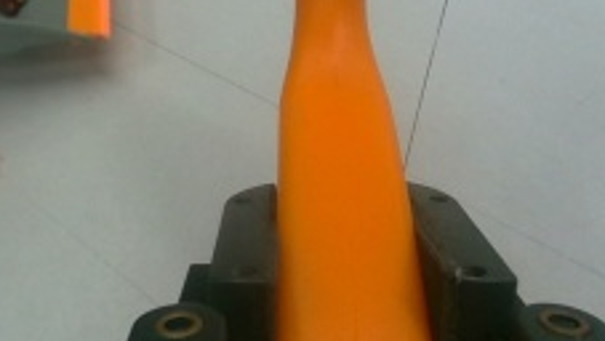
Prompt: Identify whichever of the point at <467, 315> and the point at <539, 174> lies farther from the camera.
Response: point at <539, 174>

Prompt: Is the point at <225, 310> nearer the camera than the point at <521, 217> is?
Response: Yes.

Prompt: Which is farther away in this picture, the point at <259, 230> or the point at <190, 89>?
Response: point at <190, 89>

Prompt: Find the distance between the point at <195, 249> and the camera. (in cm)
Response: 20.4

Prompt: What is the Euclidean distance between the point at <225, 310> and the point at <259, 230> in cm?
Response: 1.8

